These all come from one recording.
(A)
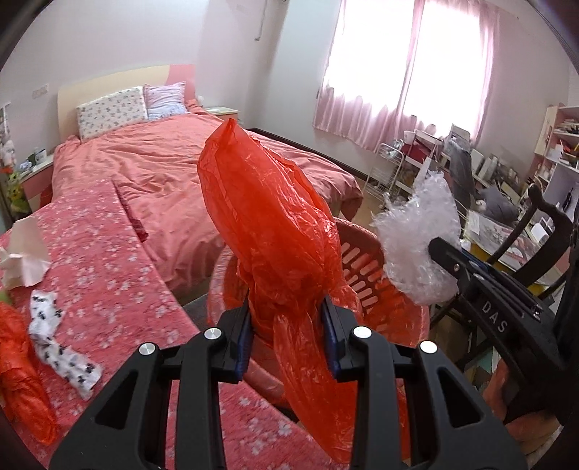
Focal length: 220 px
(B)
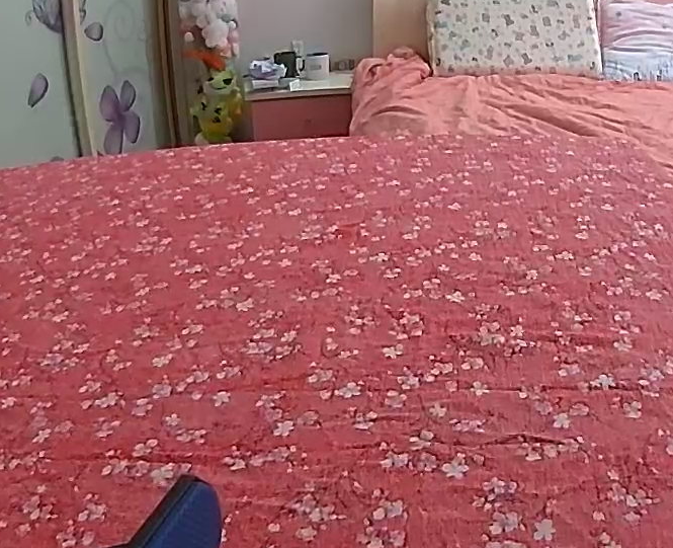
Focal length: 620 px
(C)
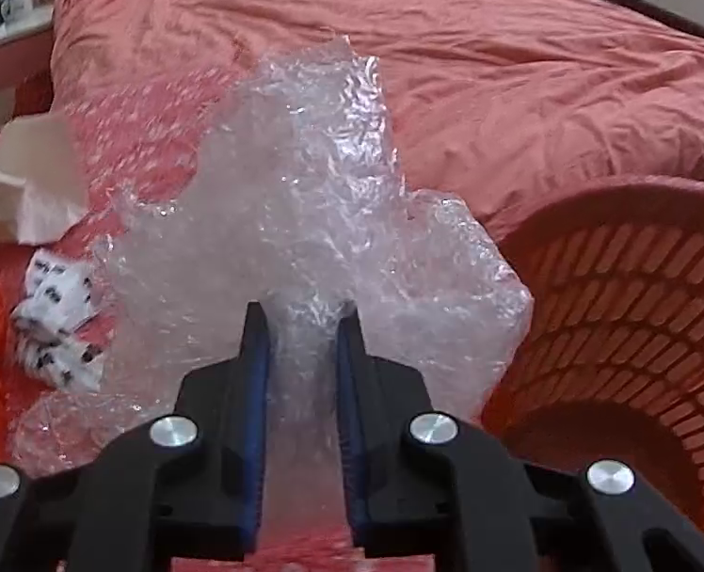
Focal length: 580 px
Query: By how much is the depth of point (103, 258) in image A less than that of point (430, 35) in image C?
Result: 100.9 centimeters
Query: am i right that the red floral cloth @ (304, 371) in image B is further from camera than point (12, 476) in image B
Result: yep
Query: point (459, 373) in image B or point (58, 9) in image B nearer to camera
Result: point (459, 373) in image B
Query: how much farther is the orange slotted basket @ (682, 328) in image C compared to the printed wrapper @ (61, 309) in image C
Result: 12.3 centimeters
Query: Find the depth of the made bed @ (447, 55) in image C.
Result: 111.6 centimeters
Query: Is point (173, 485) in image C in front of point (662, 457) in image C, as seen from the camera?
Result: yep
